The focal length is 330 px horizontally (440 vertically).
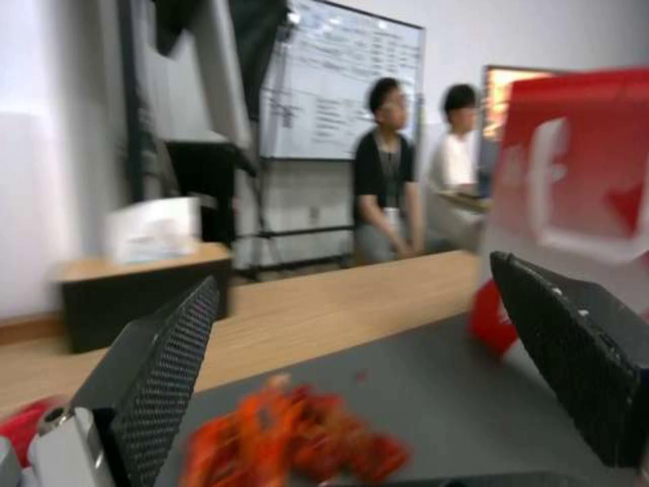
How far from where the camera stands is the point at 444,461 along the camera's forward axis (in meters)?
0.315

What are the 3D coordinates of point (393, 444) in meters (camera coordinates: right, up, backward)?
(0.065, -0.139, -0.306)

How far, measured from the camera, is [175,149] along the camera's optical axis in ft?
7.656

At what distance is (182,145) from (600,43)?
4.573 metres

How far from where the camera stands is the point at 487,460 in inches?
12.48

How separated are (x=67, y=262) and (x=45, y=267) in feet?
0.087

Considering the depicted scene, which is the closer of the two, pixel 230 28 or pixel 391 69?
pixel 230 28

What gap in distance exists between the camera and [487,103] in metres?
1.395

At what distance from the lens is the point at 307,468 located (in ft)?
0.963

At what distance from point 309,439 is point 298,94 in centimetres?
238.5

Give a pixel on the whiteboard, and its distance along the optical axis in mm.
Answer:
(337, 82), 2582 mm

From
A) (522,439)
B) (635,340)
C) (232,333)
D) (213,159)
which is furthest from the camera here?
(213,159)

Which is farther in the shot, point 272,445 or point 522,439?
point 522,439

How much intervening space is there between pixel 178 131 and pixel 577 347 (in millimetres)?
2582

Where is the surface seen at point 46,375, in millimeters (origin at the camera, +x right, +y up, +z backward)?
(-341, -119, -401)

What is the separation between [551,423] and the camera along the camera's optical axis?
1.189ft

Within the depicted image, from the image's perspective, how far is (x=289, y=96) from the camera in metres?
2.438

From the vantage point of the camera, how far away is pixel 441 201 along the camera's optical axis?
1893mm
